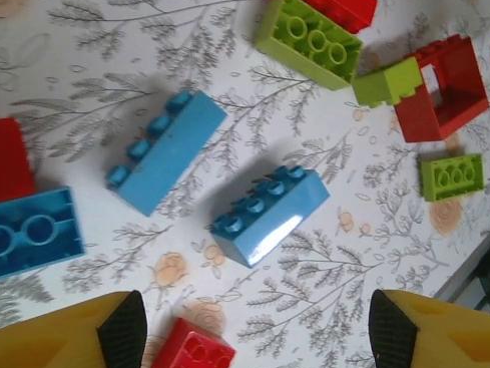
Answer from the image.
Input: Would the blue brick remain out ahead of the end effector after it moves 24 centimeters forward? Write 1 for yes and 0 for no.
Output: 0
